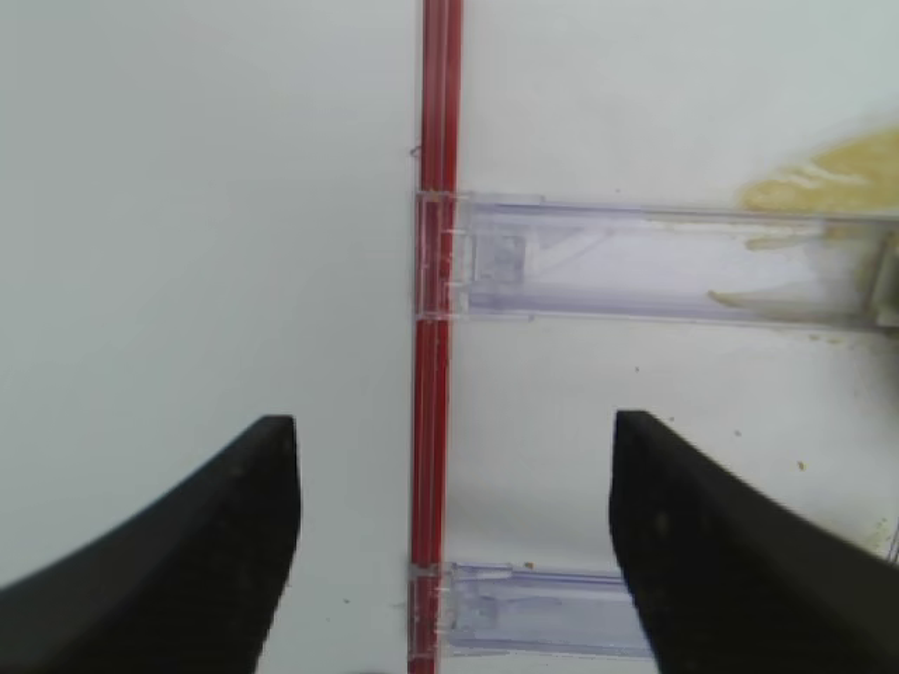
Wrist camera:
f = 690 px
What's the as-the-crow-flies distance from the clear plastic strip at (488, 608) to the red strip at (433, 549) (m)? 0.033
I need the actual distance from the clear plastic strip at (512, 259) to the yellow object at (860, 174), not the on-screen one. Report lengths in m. 0.099
